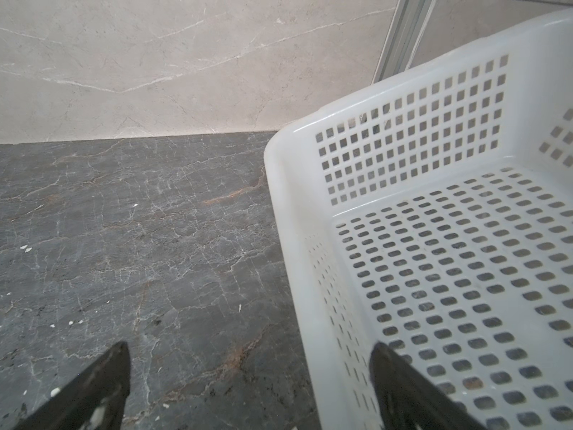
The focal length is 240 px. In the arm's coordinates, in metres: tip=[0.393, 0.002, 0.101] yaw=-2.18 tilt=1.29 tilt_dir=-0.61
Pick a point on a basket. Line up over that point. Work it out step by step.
Basket: pixel (280, 178)
Going straight down, the gripper lands at: (246, 409)
Offset right in the image ≈ 0.023 m
Offset up in the image ≈ 0.117 m
Image right, in the arm's axes = (cos(yaw), sin(yaw)) = (cos(-2.18), sin(-2.18)) = (-0.572, -0.820)
Image up, in the arm's axes = (-sin(yaw), cos(yaw)) = (0.820, -0.572)
Move = offset right * image right + offset up * image up = 0.023 * (-0.572, -0.820) + 0.117 * (0.820, -0.572) = (0.083, -0.086) m
Target = tip + move = (0.393, 0.002) + (0.083, -0.086) = (0.476, -0.084) m
Length of the move = sqrt(0.083^2 + (-0.086)^2) = 0.120 m
Lined up to begin with (within 0.02 m)? 0.120 >= 0.02, so no
